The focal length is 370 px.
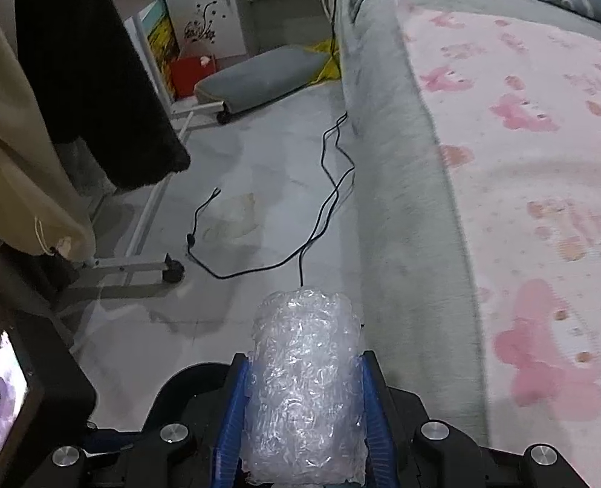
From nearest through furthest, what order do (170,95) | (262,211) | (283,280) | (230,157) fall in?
(283,280) → (262,211) → (230,157) → (170,95)

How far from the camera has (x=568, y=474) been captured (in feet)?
0.16

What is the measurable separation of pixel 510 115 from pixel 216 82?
1.15 m

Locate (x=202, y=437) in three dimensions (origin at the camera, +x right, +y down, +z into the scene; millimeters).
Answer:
(-23, 44, 74)

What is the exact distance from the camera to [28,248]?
1.520ft

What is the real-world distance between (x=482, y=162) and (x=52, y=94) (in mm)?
540

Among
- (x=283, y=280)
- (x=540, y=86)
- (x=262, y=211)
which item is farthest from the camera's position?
(x=262, y=211)

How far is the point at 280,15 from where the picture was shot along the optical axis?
150.4 centimetres

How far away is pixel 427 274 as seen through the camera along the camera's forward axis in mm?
213

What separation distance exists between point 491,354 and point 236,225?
0.75 m

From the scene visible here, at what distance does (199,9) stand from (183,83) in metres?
0.33

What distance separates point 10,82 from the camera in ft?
0.94

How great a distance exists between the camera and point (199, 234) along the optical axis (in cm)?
84.2

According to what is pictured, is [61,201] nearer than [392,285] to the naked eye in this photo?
No

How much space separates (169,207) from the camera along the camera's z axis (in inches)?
36.32

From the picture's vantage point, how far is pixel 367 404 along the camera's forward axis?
0.10 meters

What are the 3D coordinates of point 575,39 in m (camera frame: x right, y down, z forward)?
(0.423, -0.326, 0.392)

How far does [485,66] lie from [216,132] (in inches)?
37.86

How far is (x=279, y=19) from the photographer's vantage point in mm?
1519

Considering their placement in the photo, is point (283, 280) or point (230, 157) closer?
point (283, 280)

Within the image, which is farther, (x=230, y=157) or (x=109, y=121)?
(x=230, y=157)

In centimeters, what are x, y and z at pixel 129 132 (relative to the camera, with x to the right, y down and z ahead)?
(-24.1, -16.0, 47.1)

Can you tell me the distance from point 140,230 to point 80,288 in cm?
21.0
